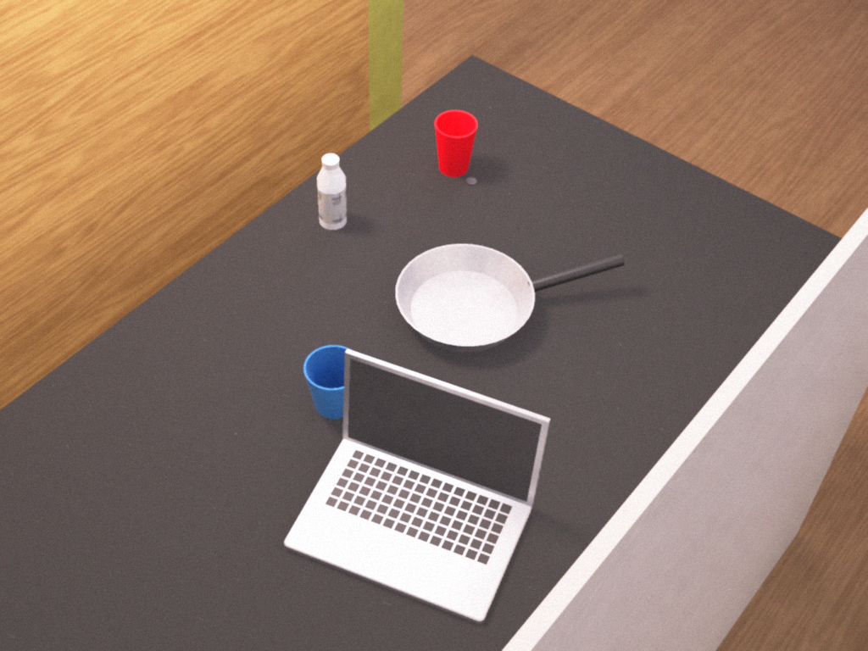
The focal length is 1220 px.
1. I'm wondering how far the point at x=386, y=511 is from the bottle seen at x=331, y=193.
roughly 0.64 m
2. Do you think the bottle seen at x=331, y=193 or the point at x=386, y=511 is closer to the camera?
the point at x=386, y=511
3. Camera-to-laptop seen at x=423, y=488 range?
roughly 1.87 m
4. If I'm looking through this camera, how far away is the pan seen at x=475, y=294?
roughly 2.16 m
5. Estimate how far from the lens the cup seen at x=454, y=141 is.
roughly 2.29 m
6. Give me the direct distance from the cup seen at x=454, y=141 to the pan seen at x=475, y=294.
roughly 0.32 m
